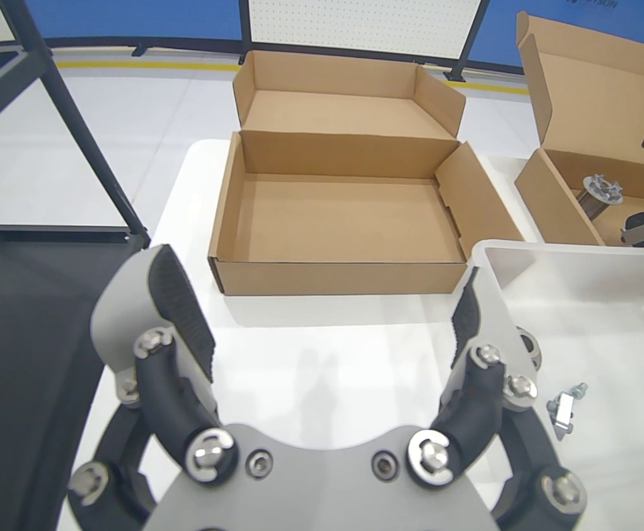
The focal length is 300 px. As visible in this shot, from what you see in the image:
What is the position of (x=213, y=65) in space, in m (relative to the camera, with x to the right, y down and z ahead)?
(-0.659, -1.212, 1.727)

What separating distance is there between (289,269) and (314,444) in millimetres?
153

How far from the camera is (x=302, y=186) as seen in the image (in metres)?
0.43

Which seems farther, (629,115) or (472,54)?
(472,54)

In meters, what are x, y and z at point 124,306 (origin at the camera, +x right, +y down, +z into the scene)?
(-0.055, 0.012, 0.081)

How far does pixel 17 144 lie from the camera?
3.917 ft

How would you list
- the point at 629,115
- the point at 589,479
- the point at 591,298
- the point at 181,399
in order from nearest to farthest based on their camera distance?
the point at 181,399, the point at 589,479, the point at 591,298, the point at 629,115

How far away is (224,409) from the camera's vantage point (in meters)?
0.26

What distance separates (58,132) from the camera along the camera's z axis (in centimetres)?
126.0

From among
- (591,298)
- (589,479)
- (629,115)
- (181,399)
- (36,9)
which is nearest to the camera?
(181,399)

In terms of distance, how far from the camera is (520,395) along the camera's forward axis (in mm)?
81

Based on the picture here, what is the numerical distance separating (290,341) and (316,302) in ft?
0.17

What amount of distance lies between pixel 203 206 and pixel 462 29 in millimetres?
2068

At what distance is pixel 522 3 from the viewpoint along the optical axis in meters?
1.56

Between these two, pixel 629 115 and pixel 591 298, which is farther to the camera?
pixel 629 115

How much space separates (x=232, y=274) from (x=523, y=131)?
6.862 ft

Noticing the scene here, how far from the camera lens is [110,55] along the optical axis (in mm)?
1698

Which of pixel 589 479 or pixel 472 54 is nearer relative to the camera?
pixel 589 479

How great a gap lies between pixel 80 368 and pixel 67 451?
0.11 meters

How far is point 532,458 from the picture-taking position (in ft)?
0.24

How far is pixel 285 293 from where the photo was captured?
1.061ft

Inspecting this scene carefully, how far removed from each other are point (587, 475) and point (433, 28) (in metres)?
2.14

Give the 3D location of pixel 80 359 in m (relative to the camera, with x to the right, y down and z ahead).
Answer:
(-0.365, 0.143, 0.429)
